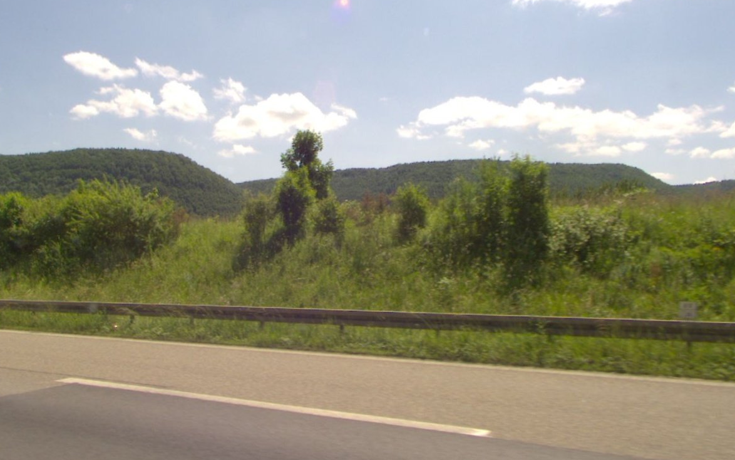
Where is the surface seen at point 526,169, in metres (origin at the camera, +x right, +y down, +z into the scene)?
(3.84, -1.41, 15.95)

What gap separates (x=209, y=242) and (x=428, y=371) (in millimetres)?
13515

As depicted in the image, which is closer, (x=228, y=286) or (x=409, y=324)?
(x=409, y=324)

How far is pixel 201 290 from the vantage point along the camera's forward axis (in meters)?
17.7

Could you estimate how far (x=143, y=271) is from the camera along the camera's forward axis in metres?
20.3

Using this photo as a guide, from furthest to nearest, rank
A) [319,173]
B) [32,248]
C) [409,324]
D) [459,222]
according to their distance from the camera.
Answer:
[319,173] > [32,248] > [459,222] > [409,324]

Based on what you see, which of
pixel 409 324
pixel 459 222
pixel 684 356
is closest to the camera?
pixel 684 356

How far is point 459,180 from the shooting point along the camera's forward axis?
17.9 m

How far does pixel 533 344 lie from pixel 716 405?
137 inches

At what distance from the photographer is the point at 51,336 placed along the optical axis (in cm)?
1415

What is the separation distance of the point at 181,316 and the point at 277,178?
308 inches

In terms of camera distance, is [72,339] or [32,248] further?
[32,248]

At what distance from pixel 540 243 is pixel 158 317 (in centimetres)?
965

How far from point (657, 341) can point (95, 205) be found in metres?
20.1

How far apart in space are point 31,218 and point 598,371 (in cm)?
2267

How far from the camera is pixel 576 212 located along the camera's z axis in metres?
16.4

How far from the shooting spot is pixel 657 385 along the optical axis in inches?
357

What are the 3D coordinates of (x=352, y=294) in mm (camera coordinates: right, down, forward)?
(-417, 1639, 16195)

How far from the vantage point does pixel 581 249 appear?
15460mm

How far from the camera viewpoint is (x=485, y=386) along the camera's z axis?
8.65 meters

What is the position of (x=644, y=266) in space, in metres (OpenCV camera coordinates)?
(6.05, 0.81, 14.58)

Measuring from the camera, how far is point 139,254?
22108 millimetres

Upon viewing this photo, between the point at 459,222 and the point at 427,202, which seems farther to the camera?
the point at 427,202
